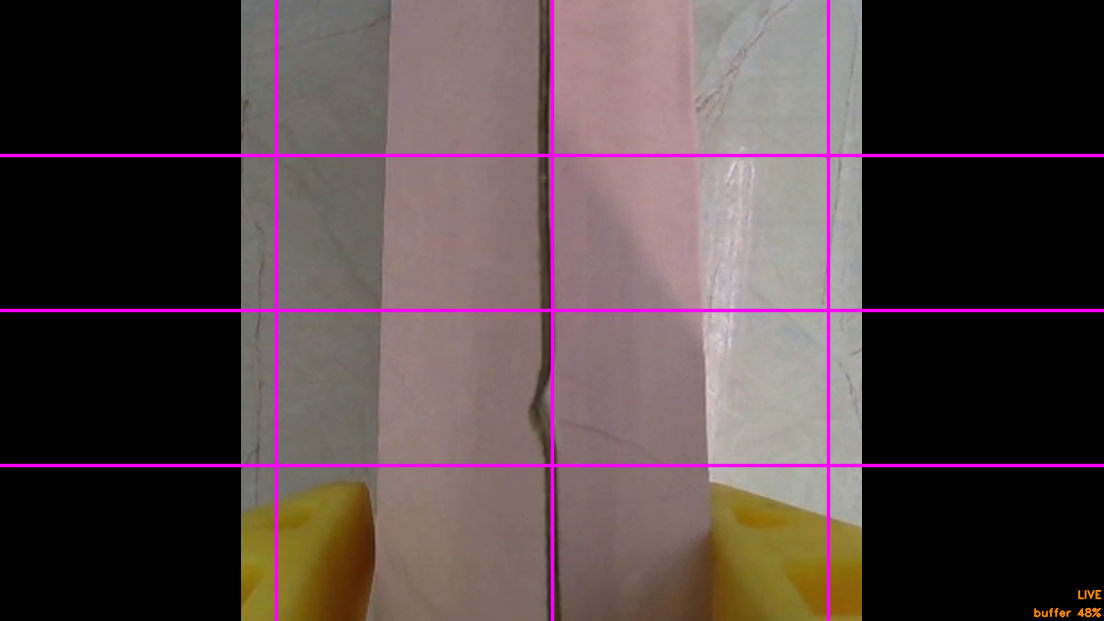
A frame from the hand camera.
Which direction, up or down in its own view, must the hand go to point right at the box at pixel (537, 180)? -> Up.
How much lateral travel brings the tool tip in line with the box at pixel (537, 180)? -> Right: 0.1 centimeters.
